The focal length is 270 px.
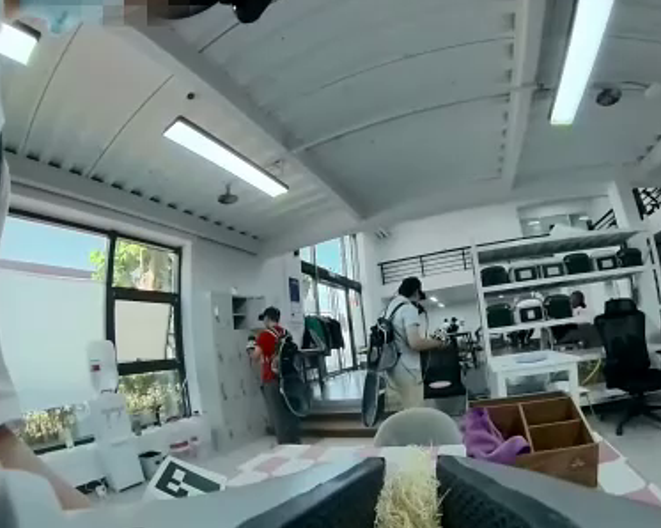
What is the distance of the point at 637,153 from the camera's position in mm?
1832

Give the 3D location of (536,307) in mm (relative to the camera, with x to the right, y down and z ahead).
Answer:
(1921, 339, 2022)

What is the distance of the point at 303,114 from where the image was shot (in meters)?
2.220

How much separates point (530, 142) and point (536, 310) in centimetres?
177.3

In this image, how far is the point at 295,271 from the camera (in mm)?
5247

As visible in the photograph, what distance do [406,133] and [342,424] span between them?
3113 millimetres

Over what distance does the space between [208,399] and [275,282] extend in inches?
89.27

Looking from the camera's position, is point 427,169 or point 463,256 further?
point 463,256

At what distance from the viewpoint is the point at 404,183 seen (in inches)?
125.42

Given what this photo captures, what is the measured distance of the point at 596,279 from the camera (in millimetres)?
1870

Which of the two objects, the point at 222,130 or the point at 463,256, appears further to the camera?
the point at 463,256

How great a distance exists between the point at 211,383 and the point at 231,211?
2123mm

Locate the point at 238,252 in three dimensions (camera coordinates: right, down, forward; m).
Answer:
(-1.394, -0.195, 4.246)

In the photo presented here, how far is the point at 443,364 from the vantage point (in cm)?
248.1

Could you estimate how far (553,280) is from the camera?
197.4 centimetres

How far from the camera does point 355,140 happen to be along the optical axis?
2528 millimetres
